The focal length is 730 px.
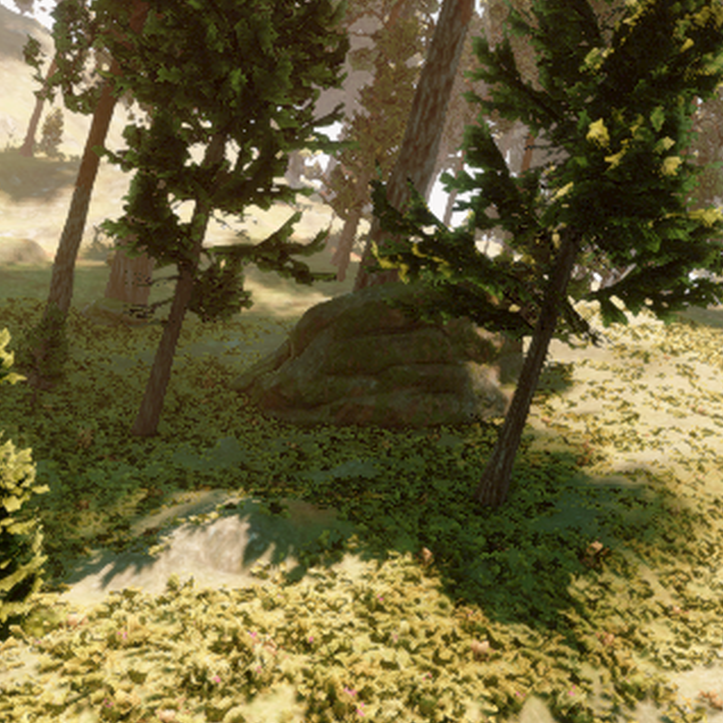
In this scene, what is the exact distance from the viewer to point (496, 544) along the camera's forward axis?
15.9 metres

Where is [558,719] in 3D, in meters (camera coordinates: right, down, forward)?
(3.33, 6.01, 11.71)

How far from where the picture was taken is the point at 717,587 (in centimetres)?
1585

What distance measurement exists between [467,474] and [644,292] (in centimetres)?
694

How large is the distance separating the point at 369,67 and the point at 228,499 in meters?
36.9

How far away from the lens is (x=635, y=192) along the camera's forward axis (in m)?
14.3

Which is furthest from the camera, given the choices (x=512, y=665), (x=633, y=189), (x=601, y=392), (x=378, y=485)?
(x=601, y=392)

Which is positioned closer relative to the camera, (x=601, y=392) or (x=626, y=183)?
(x=626, y=183)

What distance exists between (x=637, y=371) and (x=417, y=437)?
10.1 m

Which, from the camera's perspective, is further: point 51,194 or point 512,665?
point 51,194

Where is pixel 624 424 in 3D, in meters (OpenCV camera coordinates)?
(8.91, 2.13, 23.61)

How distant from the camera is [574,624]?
14.1 meters

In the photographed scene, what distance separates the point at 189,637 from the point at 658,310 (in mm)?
12827

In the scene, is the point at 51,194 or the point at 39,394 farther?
the point at 51,194

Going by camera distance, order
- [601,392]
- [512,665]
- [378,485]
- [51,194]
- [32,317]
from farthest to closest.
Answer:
[51,194] > [32,317] > [601,392] > [378,485] > [512,665]

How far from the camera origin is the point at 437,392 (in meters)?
25.3

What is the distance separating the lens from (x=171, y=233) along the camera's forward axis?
70.3 feet

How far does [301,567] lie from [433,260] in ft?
23.5

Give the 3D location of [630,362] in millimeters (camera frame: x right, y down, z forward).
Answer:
(11065, 83, 28646)

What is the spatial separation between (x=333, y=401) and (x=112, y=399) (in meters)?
8.69

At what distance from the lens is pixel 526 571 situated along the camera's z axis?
1540 centimetres

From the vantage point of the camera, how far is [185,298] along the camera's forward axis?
24.7 m

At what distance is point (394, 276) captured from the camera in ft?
93.5
